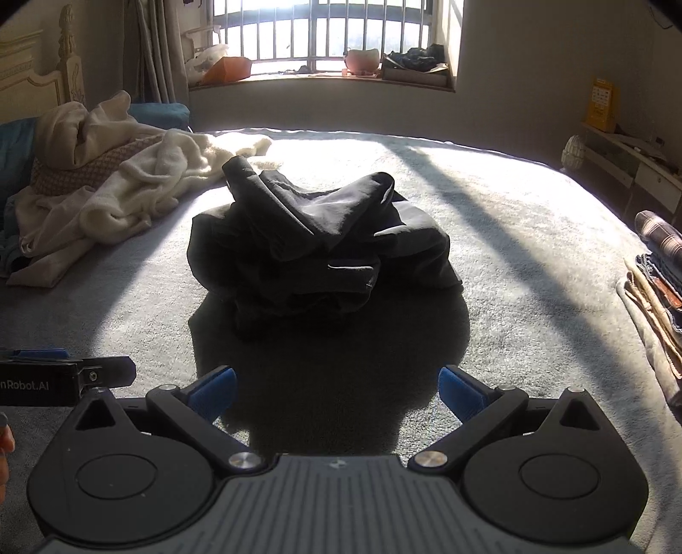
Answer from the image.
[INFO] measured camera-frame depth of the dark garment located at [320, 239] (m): 0.24
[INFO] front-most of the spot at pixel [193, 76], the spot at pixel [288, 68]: spot at pixel [193, 76]
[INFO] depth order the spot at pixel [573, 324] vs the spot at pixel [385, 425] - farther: spot at pixel [573, 324]
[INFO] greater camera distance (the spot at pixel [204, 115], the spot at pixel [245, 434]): spot at pixel [204, 115]
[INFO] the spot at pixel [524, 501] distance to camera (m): 0.04
